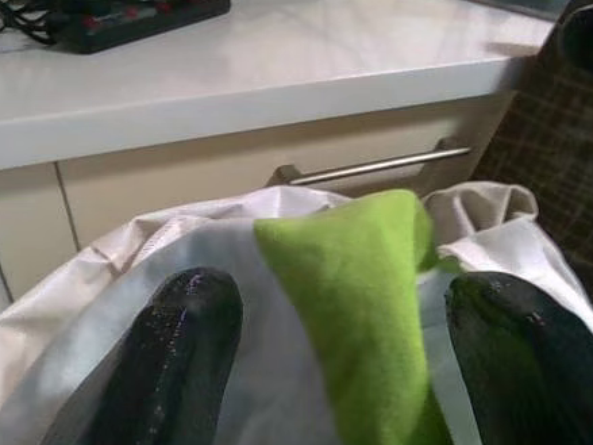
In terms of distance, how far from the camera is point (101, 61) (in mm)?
488

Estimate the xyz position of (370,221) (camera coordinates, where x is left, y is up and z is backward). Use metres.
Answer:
(-0.015, 0.000, -0.110)

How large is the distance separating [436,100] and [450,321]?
0.461 metres

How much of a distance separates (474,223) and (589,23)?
18.7 cm

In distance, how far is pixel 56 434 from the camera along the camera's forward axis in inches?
2.36

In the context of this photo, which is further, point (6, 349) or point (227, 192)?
point (227, 192)

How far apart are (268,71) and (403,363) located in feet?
1.347

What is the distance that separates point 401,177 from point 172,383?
1.680 feet

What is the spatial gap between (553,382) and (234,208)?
32.9cm

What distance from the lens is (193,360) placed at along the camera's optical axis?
0.233ft

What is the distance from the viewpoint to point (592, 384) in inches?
2.50

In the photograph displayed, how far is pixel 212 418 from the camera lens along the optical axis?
0.078m

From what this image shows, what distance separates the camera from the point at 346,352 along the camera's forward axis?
0.100 metres

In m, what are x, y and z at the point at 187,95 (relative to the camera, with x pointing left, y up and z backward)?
(0.085, 0.097, -0.428)

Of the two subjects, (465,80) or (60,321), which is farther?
(465,80)

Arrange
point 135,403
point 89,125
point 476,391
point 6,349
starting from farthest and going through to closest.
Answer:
1. point 89,125
2. point 6,349
3. point 476,391
4. point 135,403

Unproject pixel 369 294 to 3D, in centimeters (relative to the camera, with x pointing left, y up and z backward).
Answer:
(-1.4, -1.4, -10.2)

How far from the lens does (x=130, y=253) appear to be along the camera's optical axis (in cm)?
34.9

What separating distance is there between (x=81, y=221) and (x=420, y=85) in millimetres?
320

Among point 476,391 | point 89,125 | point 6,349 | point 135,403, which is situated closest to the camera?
point 135,403

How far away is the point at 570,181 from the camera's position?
46.6 centimetres

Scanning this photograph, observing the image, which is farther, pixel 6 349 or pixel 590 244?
pixel 590 244

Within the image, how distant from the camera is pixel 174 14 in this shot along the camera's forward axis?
56.8cm
